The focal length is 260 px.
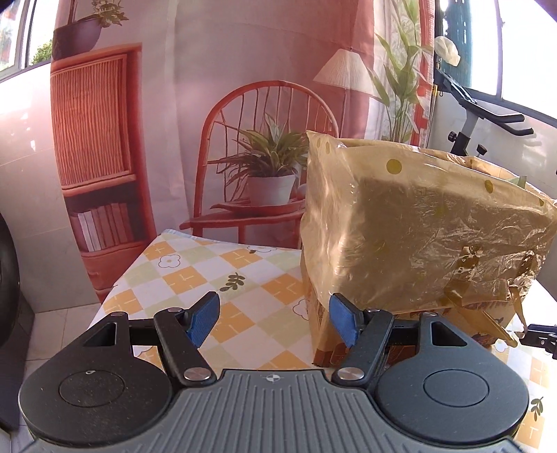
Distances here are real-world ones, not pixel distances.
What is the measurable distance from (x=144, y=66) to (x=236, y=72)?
20.5 centimetres

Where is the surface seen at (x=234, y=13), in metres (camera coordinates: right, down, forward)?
(-0.086, -0.494, 0.418)

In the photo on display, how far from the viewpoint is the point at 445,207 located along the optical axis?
16.1 centimetres

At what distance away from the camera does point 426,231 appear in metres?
0.171

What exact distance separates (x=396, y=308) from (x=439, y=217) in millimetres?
89

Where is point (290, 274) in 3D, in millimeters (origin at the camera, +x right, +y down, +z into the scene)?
(27, 62, 417)

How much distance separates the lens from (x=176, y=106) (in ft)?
1.570

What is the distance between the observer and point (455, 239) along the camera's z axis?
6.79 inches

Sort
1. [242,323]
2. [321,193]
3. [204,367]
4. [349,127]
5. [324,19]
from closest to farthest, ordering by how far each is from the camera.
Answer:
[204,367] → [321,193] → [242,323] → [324,19] → [349,127]

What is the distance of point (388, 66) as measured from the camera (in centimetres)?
66.4

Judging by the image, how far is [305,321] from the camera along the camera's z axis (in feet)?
1.075

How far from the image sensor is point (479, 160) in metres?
0.318

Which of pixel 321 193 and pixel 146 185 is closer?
pixel 321 193

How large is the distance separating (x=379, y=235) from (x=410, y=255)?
3.4 centimetres

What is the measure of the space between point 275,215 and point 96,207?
46.7cm

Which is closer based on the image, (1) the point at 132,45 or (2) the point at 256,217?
(1) the point at 132,45

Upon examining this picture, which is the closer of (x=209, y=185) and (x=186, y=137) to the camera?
(x=186, y=137)

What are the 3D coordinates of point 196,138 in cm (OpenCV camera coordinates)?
(-17.1, -21.6, 53.7)

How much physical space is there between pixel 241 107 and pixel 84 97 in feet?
1.164

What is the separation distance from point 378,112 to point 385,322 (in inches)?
33.06

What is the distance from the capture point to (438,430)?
35mm

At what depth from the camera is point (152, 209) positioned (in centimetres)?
55.3

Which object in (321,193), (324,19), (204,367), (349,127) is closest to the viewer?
(204,367)
